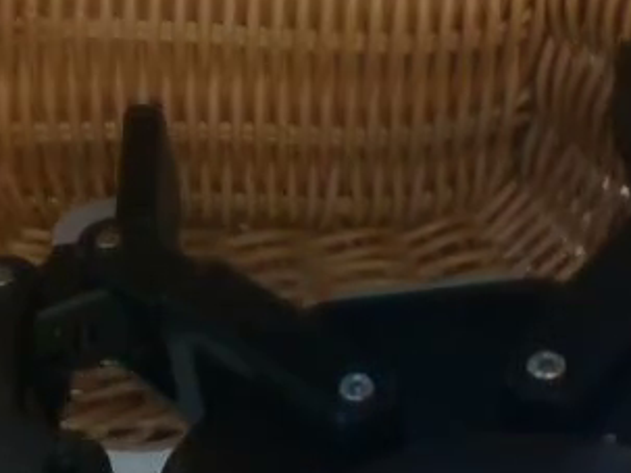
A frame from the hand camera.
From the viewpoint of this photo, the spot at x=490, y=144 is 31.4cm away.
Along the camera's viewing axis, the spot at x=101, y=82 is 28.9cm out.
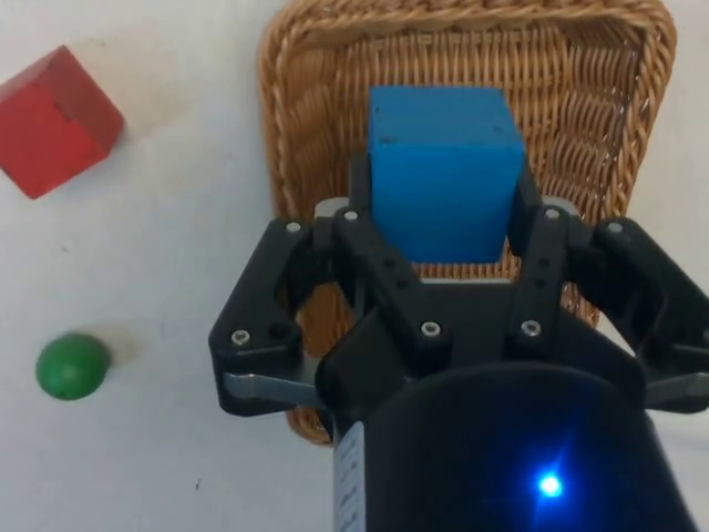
From the viewpoint of this photo, the spot at x=162, y=79 is 36.8cm away.
Along the camera's viewing axis, the spot at x=95, y=128 is 34.4cm out.
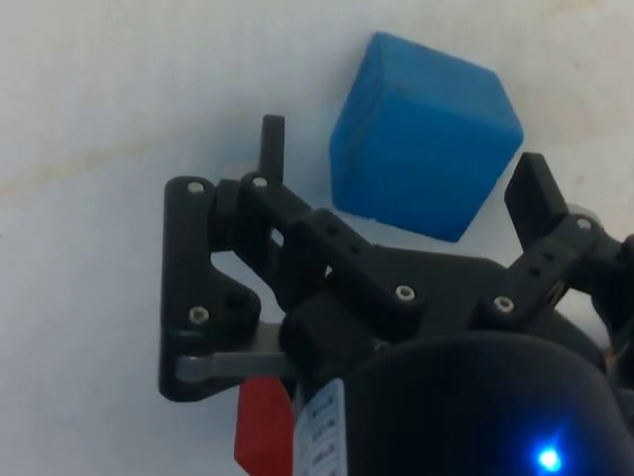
From the viewpoint of this photo, the spot at x=203, y=214 is 17.0cm away.
Along the camera's viewing axis, the spot at x=615, y=6 is 24.9cm out.
